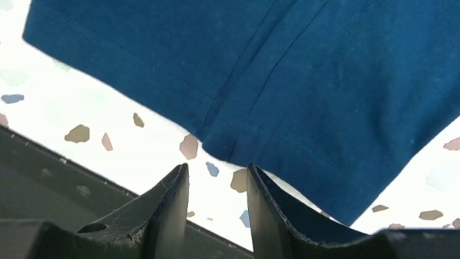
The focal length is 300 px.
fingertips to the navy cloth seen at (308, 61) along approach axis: 1.8 inches
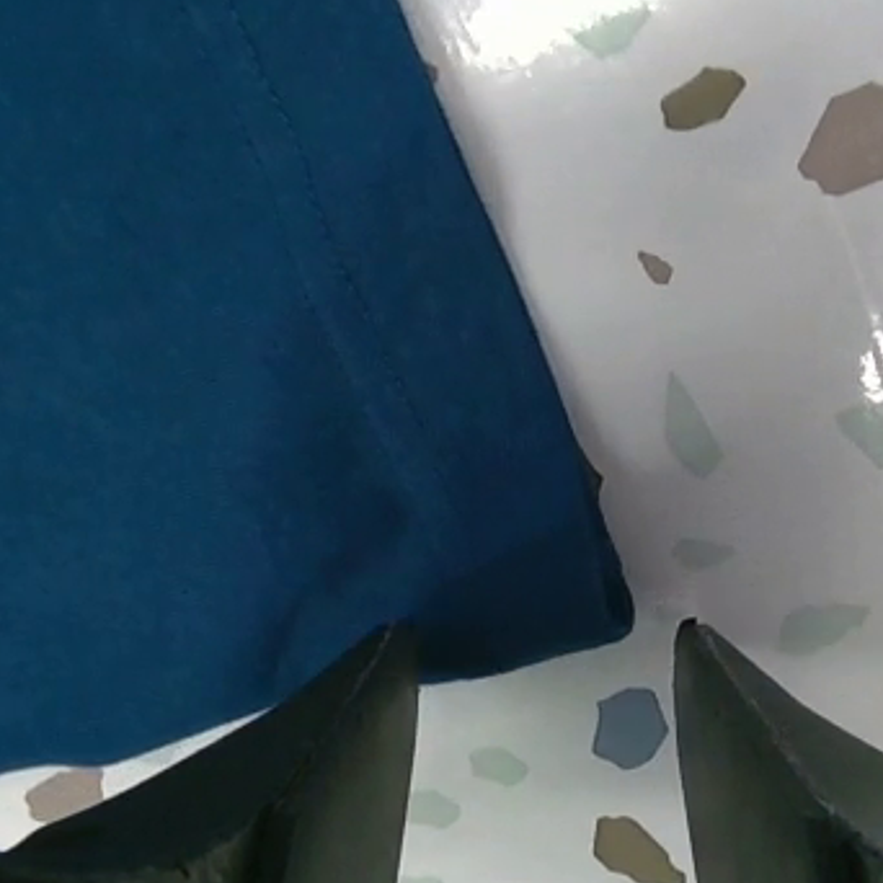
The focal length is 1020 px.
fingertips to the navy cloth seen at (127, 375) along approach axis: 1.2 inches
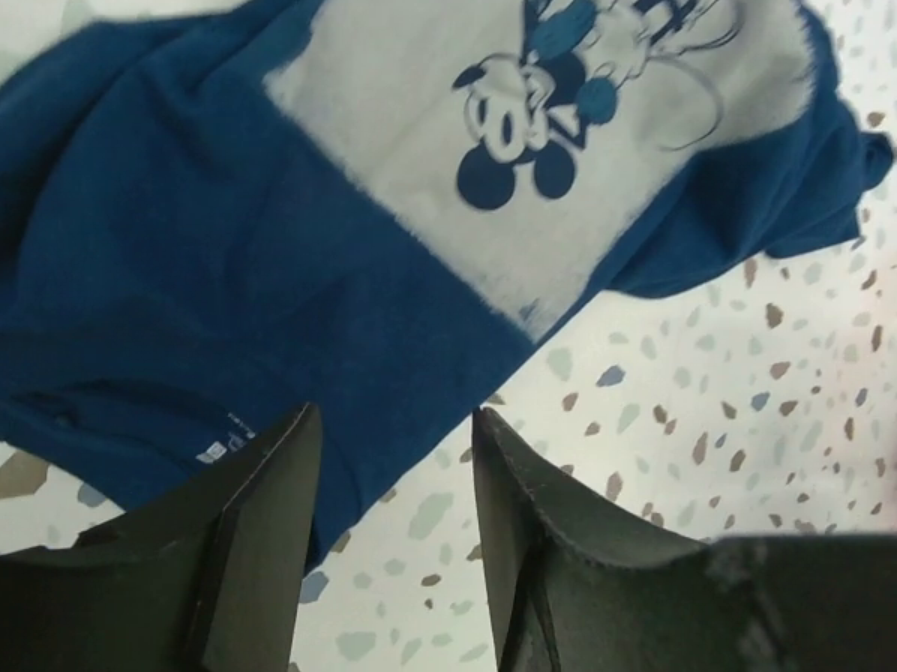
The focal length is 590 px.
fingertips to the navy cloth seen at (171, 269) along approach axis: 2.6 inches
